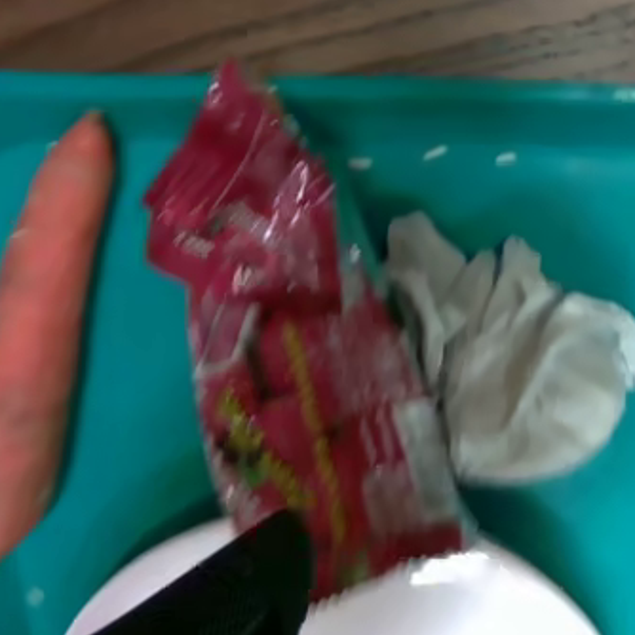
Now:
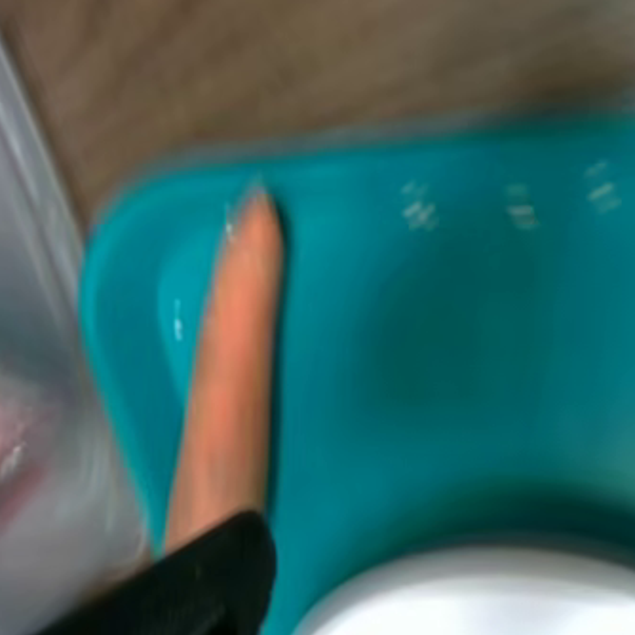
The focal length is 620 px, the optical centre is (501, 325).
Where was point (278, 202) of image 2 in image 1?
[111, 119]
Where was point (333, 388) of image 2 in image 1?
[155, 325]
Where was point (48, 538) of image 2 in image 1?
out of view
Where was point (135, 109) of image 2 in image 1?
out of view
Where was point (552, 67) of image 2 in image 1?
[400, 34]
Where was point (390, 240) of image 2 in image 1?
hidden
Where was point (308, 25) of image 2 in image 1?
out of view
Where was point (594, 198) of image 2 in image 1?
[429, 157]
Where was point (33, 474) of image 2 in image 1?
out of view
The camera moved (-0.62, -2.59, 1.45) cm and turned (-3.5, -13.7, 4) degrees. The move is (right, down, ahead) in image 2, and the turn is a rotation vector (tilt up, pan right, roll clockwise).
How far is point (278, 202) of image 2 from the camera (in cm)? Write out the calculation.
Match in image 1: (111, 119)
Lens distortion: small
Corrected for the turn = (111, 119) rotated by (3.5, 13.7, -4) degrees = (276, 122)
Parallax in y = 122 - 202 = -80 px
Pixels from centre = 122 - 325 = -203 px
Depth = (focal length * move down - pixels from centre * move ahead) / parallax = (620 * (-2.59) - (-203) * 1.45) / (-80) = (-1605.8 - (-294.35)) / (-80) = -1311.45 / (-80) = 16.4 cm
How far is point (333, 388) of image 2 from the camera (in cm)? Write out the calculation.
Match in image 1: (155, 325)
Lens distortion: small
Corrected for the turn = (155, 325) rotated by (3.5, 13.7, -4) degrees = (329, 306)
Parallax in y = 306 - 388 = -82 px
Pixels from centre = 306 - 325 = -19 px
Depth = (focal length * move down - pixels from centre * move ahead) / parallax = (620 * (-2.59) - (-19) * 1.45) / (-82) = (-1605.8 - (-27.55)) / (-82) = -1578.25 / (-82) = 19.2 cm
